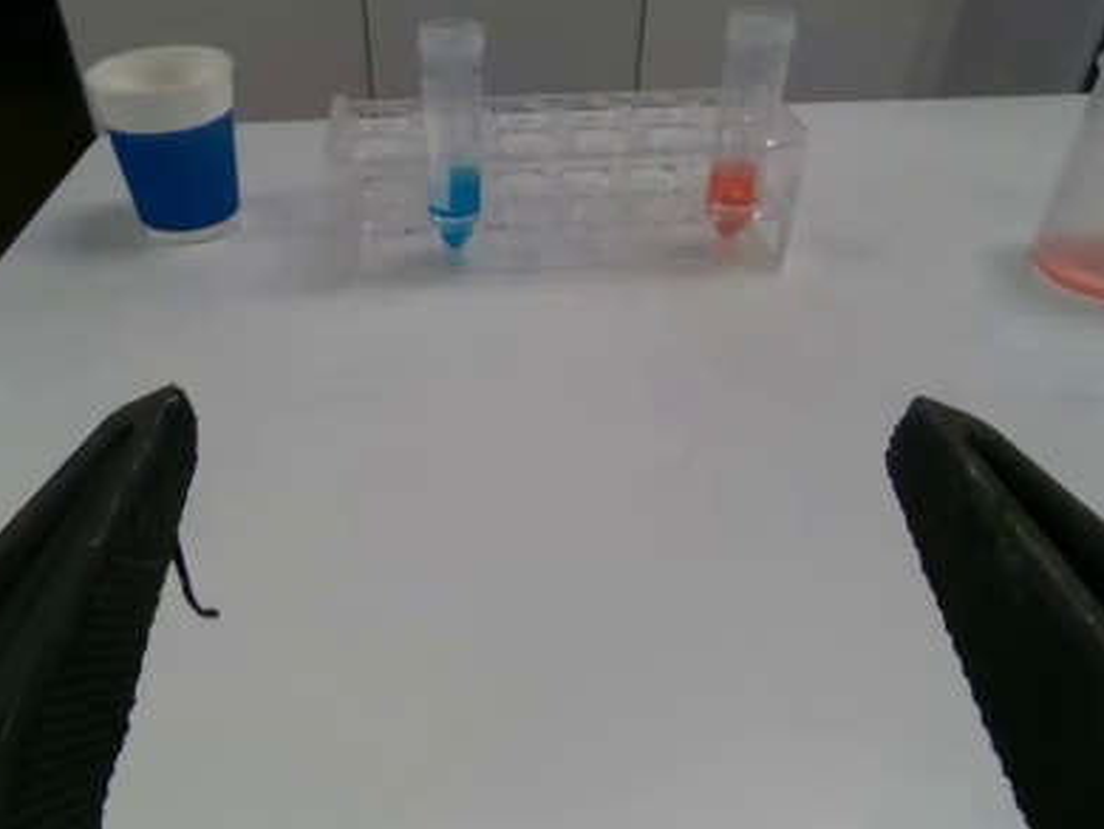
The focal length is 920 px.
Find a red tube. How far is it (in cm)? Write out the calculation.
Location: (751, 134)
Endpoints: (733, 234), (764, 10)
Apparent size = √((764 - 733)² + (234 - 10)²) = 226 px
True size ≈ 10.6 cm
Depth = focal length · true size / apparent size = 920 · 10.6 / 226 = 43.2 cm
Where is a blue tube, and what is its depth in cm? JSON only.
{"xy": [454, 148], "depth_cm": 45.8}
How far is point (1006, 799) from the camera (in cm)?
25.9
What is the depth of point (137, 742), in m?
0.28
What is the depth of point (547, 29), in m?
1.32
